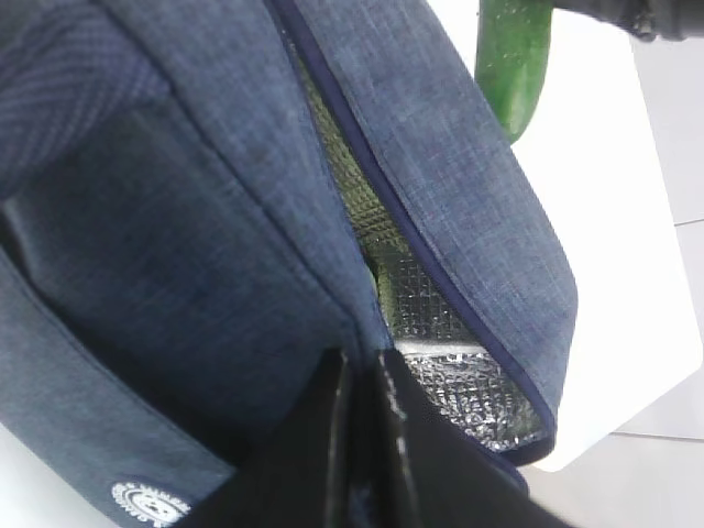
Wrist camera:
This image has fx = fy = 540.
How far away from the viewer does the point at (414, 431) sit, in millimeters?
approximately 84 mm
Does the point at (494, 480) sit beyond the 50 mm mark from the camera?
yes
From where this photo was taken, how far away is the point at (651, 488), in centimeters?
approximately 109.9 cm
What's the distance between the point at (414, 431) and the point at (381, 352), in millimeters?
approximately 28 mm
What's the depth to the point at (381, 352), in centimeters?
approximately 11.0 cm
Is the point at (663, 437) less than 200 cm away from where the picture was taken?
yes
